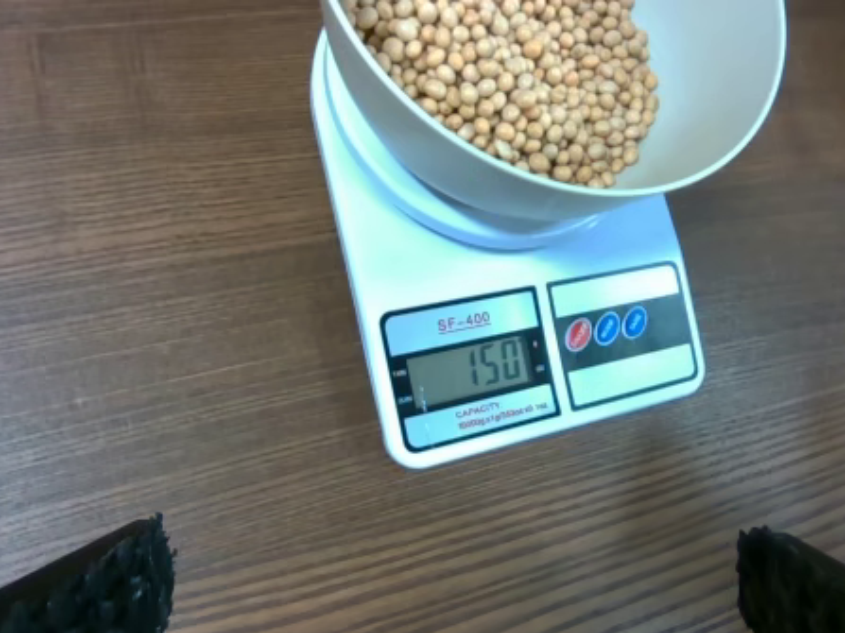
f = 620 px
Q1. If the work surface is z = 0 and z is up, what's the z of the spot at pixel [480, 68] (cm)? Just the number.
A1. 6

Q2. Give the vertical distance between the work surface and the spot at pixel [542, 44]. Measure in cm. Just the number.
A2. 6

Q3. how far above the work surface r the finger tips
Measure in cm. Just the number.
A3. 16

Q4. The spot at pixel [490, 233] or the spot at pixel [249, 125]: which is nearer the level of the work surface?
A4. spot at pixel [249, 125]

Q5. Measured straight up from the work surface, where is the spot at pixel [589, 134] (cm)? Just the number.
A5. 5

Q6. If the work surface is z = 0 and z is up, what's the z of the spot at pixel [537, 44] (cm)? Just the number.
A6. 6

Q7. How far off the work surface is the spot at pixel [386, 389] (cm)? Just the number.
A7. 2

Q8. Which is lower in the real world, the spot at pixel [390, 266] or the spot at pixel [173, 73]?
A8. spot at pixel [173, 73]

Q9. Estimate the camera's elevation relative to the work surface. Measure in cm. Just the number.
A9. 25

